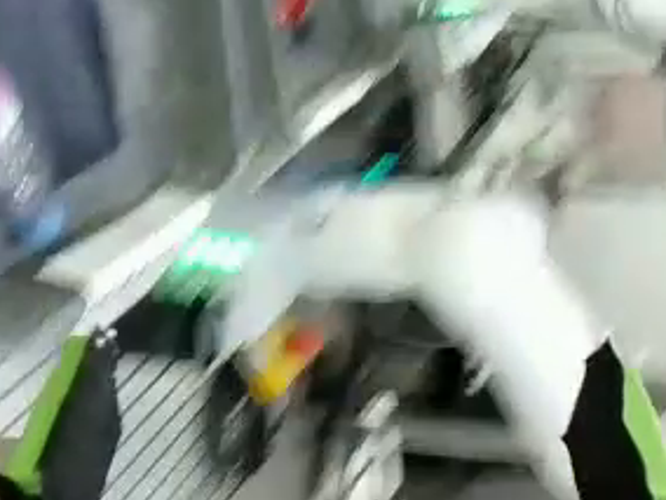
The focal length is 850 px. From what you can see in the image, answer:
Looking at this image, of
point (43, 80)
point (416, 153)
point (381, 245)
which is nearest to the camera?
point (43, 80)

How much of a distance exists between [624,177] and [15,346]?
248.6 centimetres

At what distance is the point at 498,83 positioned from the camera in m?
2.18

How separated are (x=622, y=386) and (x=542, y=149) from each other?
2.51m

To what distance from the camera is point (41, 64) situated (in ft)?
1.78

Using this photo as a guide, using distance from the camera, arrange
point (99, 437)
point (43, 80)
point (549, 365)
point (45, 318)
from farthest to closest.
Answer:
point (549, 365) > point (43, 80) > point (45, 318) > point (99, 437)

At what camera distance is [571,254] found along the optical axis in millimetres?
3480

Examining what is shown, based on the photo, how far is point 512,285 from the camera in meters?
0.81

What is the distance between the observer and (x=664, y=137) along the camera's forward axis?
2533mm

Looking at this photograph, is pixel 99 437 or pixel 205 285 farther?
pixel 205 285

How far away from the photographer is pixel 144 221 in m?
0.56

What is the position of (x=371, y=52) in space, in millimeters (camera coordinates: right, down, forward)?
(44, -215, 915)

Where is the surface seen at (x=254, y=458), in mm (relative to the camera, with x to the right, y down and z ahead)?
(-102, 279, 1107)

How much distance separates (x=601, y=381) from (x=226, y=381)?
947 millimetres

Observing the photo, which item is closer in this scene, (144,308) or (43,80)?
(43,80)

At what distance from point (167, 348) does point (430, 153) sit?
48.47 inches

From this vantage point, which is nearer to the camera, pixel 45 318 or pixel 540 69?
pixel 45 318

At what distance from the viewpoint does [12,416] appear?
2.270 ft

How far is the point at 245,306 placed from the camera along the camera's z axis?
96.4 cm

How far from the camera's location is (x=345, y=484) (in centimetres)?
119.9

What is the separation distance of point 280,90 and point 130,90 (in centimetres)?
12.2

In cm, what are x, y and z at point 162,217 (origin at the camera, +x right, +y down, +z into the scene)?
(-11.4, -2.1, 56.4)

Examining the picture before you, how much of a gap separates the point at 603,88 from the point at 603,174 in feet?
0.95
